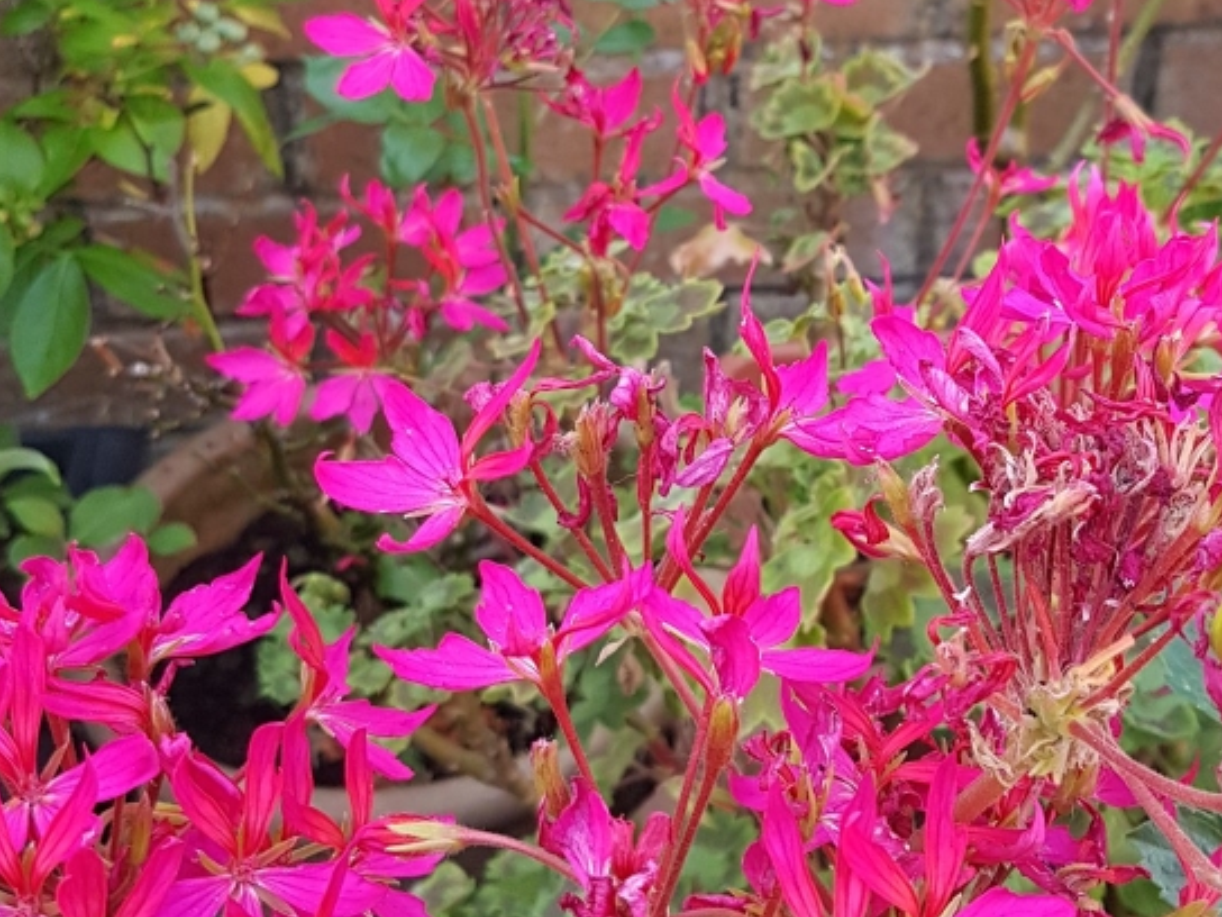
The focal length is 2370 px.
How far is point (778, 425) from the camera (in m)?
0.515
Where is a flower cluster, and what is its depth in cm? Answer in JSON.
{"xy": [360, 302], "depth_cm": 76.1}
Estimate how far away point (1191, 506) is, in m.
0.472
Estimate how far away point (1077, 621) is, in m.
0.484
